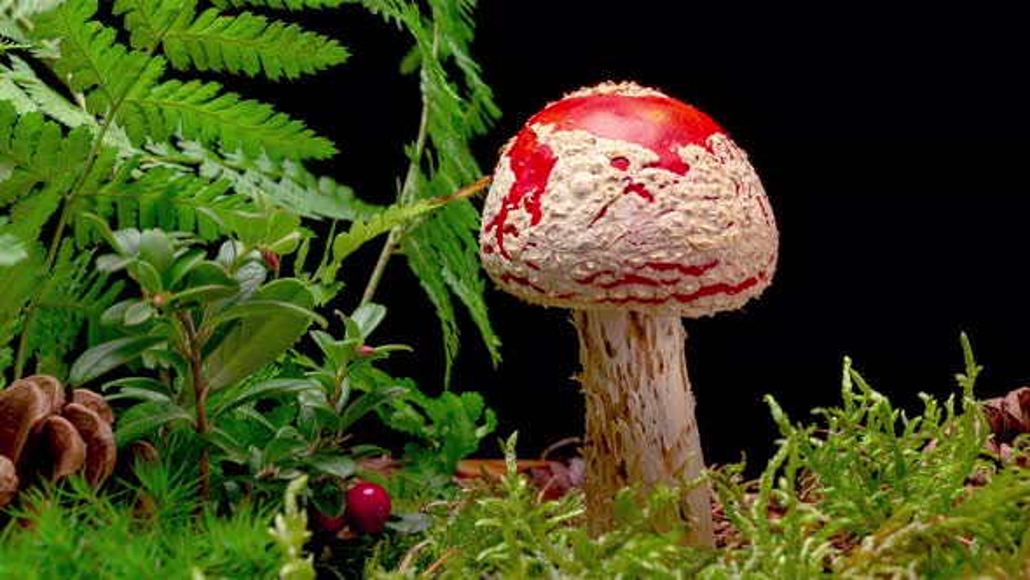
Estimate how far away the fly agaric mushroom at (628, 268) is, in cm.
66.5
